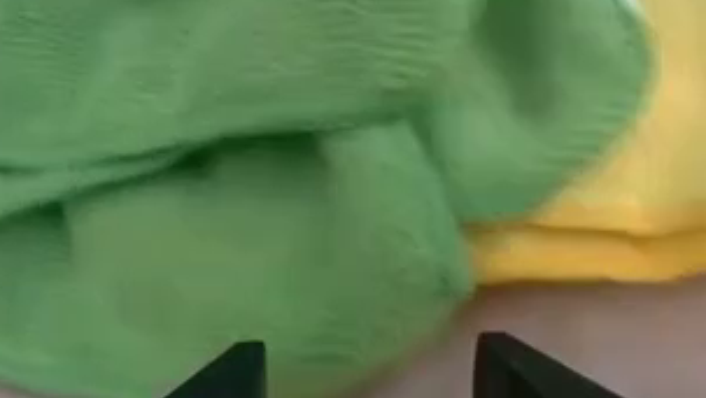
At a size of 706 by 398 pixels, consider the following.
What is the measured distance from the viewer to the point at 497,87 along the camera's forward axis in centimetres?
14.5

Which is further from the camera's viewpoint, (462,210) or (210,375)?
(462,210)

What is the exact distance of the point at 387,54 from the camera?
13.0 cm

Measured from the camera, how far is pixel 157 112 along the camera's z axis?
0.475 ft

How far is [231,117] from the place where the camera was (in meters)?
0.137

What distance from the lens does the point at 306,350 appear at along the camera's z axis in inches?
5.49

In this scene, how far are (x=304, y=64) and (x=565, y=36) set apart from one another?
0.050 metres

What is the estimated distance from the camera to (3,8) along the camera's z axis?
155 mm

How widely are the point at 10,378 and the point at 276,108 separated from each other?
8.2 centimetres

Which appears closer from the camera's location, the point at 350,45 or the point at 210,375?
the point at 210,375

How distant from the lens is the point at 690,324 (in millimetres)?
166

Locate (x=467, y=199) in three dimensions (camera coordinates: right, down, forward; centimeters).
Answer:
(2.0, 0.0, 13.6)

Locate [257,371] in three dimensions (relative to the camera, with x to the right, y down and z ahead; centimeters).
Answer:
(-1.2, 2.2, 9.3)

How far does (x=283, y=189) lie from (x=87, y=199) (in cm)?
4.4

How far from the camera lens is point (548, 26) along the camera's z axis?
146 millimetres

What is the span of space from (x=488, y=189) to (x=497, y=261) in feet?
0.078

